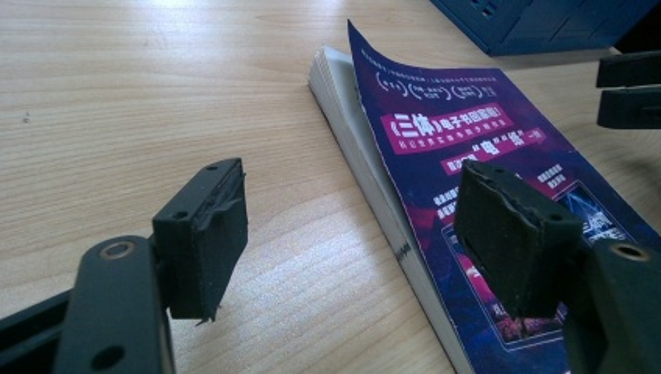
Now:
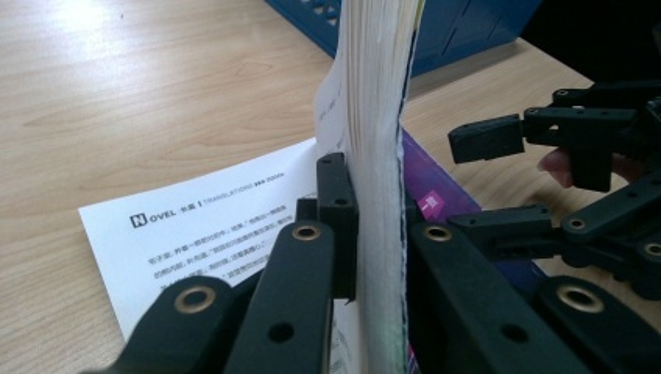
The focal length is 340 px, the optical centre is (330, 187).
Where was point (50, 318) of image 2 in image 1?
[290, 128]
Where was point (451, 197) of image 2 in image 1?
[551, 135]
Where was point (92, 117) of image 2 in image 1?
[295, 23]
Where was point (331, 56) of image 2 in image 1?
[456, 24]
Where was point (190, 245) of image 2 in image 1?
hidden
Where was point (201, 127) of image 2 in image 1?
hidden
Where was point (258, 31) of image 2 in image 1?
out of view
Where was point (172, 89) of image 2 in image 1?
[344, 19]
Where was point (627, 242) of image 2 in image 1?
out of view
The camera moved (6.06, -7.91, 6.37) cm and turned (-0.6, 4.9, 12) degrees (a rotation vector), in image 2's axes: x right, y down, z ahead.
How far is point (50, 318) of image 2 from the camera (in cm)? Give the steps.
Same point in image 1: (290, 128)
Lens distortion: small
Without the rotation = (290, 128) rotated by (0.6, -4.9, -12) degrees = (248, 136)
Disparity in x = 248 - 50 = 198 px
Pixels from centre = 248 - 330 = -82 px
Depth = (focal length * move right - pixels from centre * move ahead) / disparity = (340 * 6.06 - (-82) * 6.37) / 198 = (2060.4 - (-522.34)) / 198 = 2582.74 / 198 = 13.0 cm
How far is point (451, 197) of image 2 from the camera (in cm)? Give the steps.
Same point in image 1: (551, 135)
Lens distortion: small
Without the rotation = (551, 135) rotated by (0.6, -4.9, -12) degrees = (497, 94)
Disparity in y = 94 - 197 = -103 px
Pixels from centre = 94 - 187 = -93 px
Depth = (focal length * move down - pixels from centre * move ahead) / disparity = (340 * (-7.91) - (-93) * 6.37) / (-103) = (-2689.4 - (-592.41)) / (-103) = -2096.99 / (-103) = 20.4 cm
